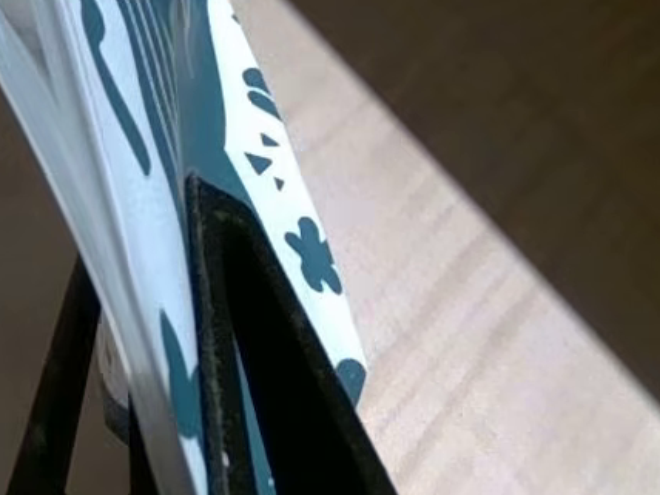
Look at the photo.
For the surface at x=11, y=202 versus the surface at x=560, y=59, the deeper object is the surface at x=560, y=59.
The surface at x=418, y=461 appears at a camera distance of 25.7 cm.
Measured from the camera, the surface at x=579, y=412 is 28.5 cm away.
From the viewpoint of this photo, the surface at x=608, y=364 is 29.6 cm away.
